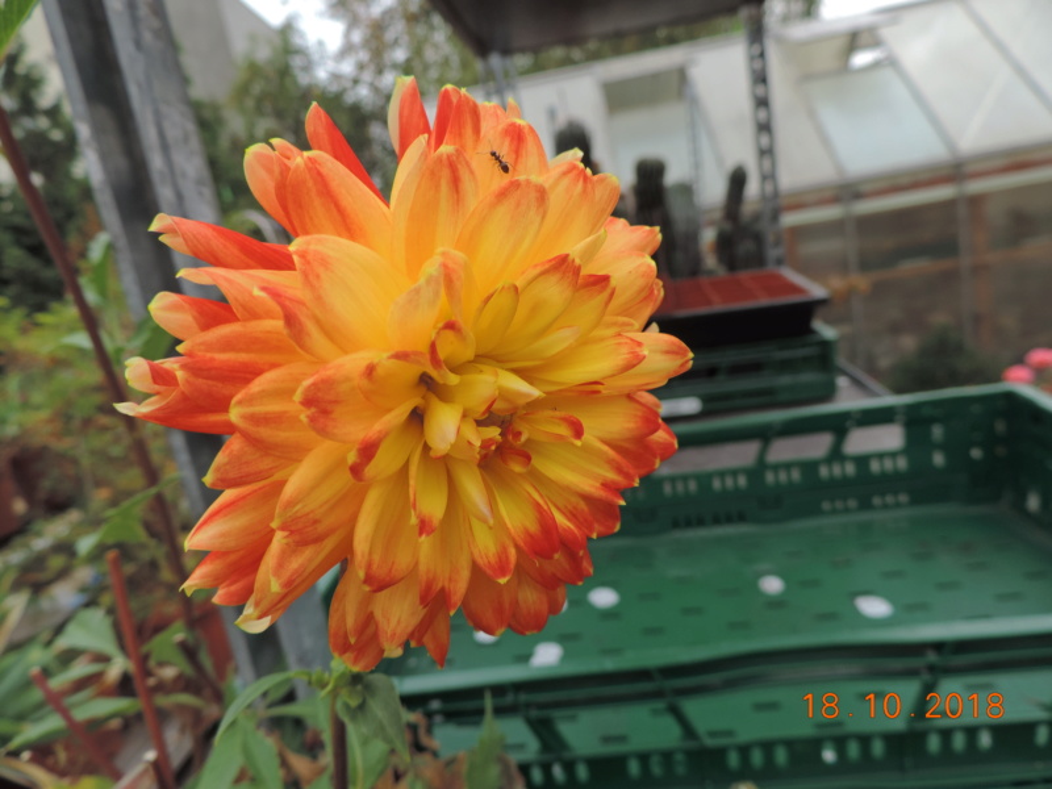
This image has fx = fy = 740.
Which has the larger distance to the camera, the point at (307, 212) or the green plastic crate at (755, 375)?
the green plastic crate at (755, 375)
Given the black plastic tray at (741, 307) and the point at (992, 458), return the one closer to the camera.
the point at (992, 458)
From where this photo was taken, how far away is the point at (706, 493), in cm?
about 118.4 cm
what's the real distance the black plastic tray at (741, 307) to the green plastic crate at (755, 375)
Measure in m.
about 0.158 m
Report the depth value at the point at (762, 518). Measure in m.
about 1.188 m
